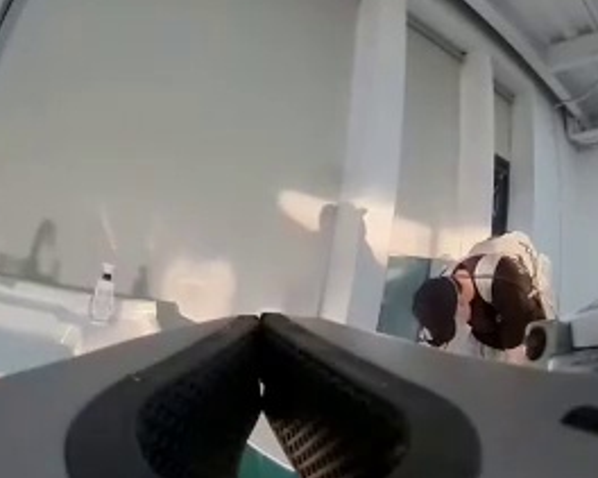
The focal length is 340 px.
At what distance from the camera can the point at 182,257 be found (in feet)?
3.842

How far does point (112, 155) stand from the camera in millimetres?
996

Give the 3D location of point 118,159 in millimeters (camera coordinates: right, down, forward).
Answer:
(-595, -246, 1010)

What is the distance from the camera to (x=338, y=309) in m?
1.499

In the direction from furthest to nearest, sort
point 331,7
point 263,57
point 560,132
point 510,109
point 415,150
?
point 560,132, point 510,109, point 415,150, point 331,7, point 263,57

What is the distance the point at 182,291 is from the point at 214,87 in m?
0.768

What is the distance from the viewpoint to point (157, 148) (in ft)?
3.540

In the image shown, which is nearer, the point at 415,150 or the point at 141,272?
the point at 141,272

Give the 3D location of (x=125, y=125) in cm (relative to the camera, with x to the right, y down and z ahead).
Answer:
(-58.2, -36.5, 100.8)

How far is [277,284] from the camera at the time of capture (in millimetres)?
1405

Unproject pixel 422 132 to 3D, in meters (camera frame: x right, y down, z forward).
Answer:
(0.730, -0.595, 1.879)

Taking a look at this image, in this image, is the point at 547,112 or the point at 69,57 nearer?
the point at 69,57

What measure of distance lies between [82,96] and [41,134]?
0.186 meters

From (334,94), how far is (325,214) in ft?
1.871

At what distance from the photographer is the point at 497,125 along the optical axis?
2470mm

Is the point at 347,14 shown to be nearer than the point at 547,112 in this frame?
Yes

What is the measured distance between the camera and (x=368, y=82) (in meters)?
1.507

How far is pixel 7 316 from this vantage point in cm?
68.0

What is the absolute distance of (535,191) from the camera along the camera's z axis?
2.433m

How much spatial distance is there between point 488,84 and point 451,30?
442 millimetres

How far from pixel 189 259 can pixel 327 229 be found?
62.9 cm

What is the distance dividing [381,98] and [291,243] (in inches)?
30.94

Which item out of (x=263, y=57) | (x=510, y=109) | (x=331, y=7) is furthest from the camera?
(x=510, y=109)
